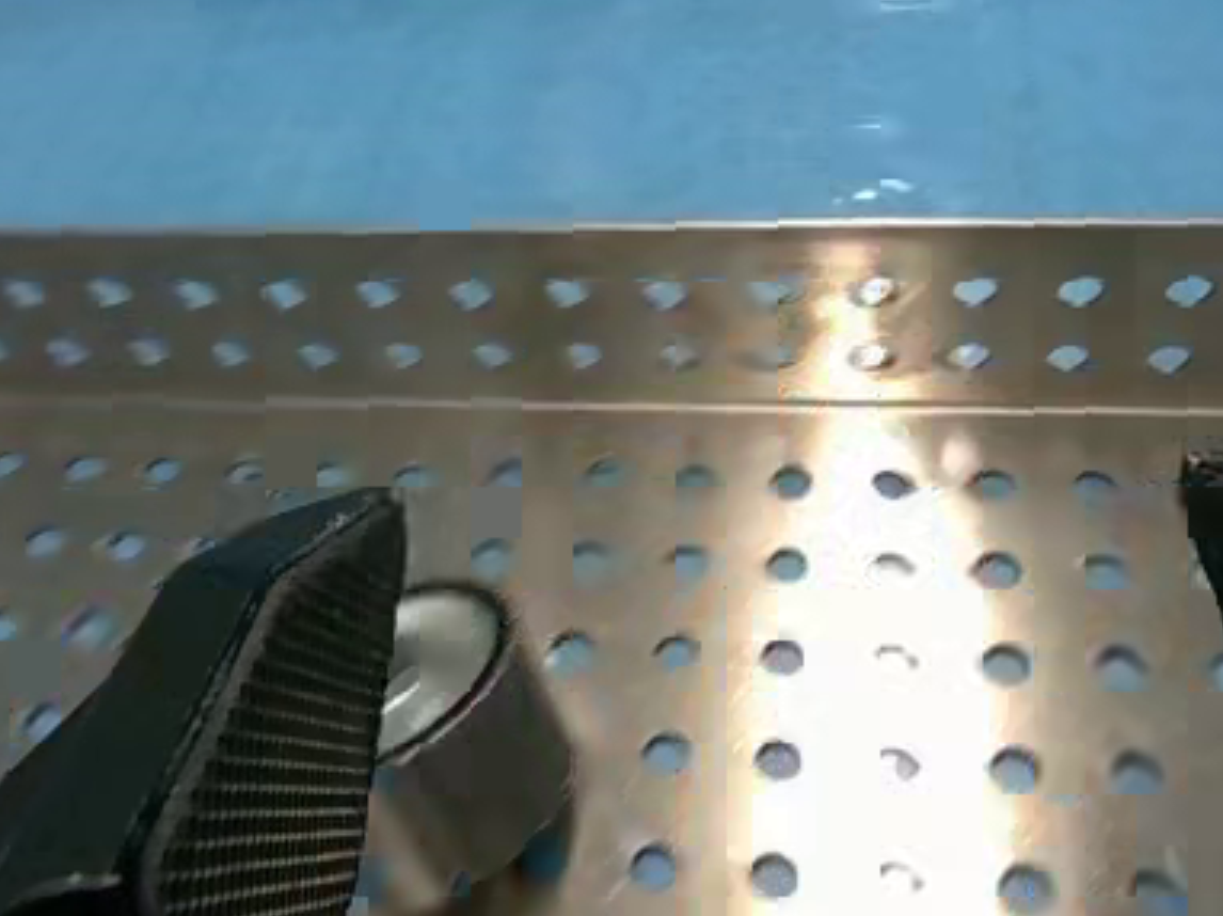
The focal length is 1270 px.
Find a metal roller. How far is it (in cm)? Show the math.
Position in the image: (472, 747)
Edges: (472, 587), (472, 882)
Apparent size = 882 − 587 = 295 px
Actual size ≈ 3.9 cm
Depth = focal length × actual size ÷ apparent size = 1270 × 3.9 ÷ 295 = 16.8 cm
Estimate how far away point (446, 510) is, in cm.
21.9
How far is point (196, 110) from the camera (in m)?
0.304
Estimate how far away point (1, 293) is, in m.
0.235
